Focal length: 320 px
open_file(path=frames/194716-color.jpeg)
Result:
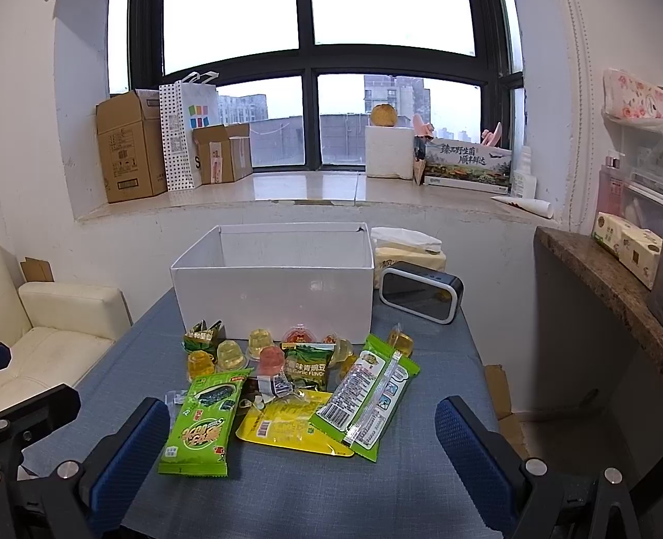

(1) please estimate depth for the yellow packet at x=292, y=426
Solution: It's about 297 mm away.
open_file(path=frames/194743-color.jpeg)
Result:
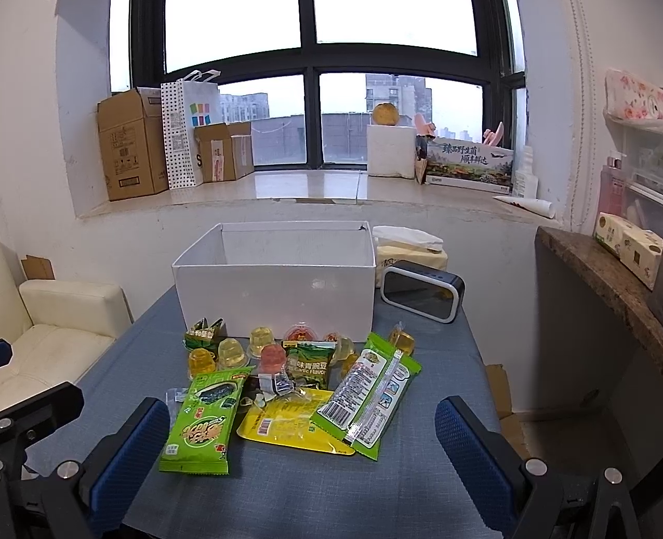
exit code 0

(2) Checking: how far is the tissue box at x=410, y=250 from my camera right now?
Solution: The tissue box at x=410, y=250 sits about 567 mm away.
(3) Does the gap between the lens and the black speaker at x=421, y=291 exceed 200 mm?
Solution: Yes
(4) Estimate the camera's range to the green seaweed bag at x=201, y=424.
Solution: Estimated at 273 mm.
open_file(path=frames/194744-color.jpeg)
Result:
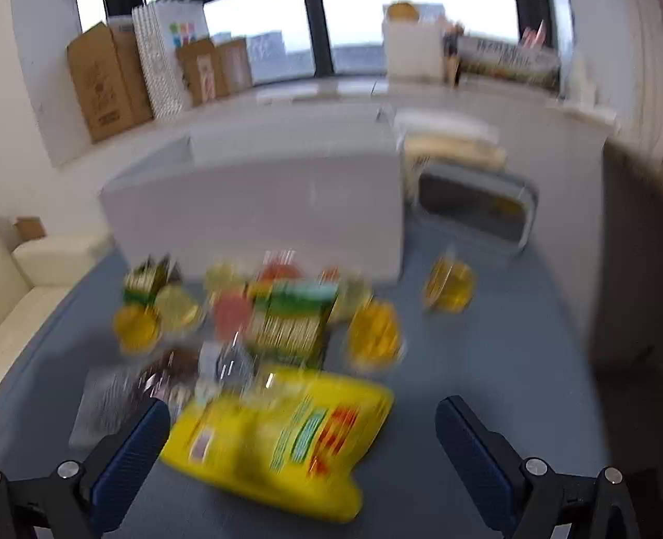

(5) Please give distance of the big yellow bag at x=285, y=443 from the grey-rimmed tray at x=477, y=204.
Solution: approx 285 mm
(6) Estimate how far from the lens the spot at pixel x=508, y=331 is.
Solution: Maybe 219 mm.
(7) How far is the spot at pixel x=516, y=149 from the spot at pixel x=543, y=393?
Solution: They're about 474 mm apart.
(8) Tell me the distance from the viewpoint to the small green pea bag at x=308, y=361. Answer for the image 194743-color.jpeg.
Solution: Looks like 376 mm.
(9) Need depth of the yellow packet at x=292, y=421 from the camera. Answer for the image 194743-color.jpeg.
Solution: Maybe 301 mm.
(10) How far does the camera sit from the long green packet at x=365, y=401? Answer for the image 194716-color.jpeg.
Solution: 313 mm, roughly.
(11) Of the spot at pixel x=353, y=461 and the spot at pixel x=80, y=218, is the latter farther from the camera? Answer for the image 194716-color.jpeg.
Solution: Yes
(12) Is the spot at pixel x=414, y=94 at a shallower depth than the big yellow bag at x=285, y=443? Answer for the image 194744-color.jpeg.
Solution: No
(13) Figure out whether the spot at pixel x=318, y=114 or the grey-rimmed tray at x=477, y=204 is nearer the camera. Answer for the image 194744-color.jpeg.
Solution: the grey-rimmed tray at x=477, y=204
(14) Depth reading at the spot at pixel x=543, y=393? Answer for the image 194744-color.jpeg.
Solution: Estimated at 172 mm.
